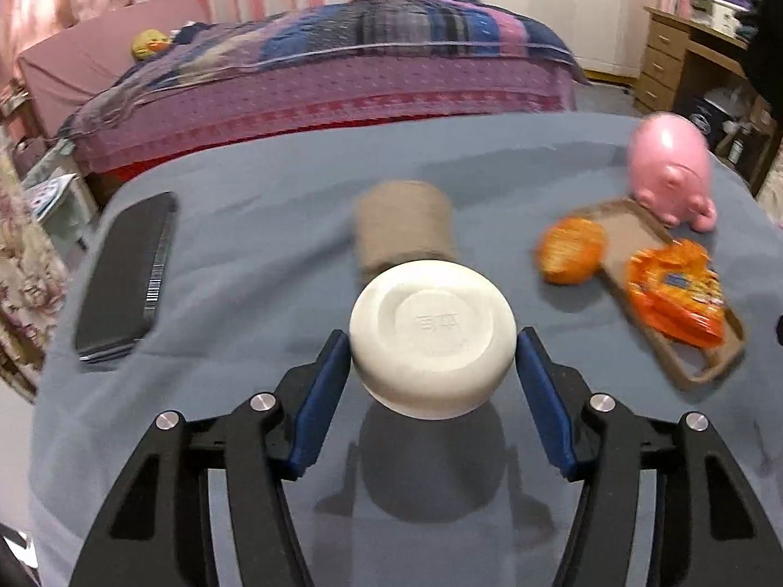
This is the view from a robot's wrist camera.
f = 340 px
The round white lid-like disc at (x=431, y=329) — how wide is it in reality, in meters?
I'd say 0.057 m.
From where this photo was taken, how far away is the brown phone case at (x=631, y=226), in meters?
The brown phone case at (x=631, y=226) sits about 0.221 m away.
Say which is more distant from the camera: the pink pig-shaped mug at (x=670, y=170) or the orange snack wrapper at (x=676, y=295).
The pink pig-shaped mug, it's more distant.
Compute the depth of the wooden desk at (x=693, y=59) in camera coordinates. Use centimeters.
Close to 128.3 cm.
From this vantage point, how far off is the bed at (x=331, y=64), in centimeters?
I'd estimate 88.2 cm.
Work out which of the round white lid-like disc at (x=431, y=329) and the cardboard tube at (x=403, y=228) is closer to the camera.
The round white lid-like disc is closer to the camera.
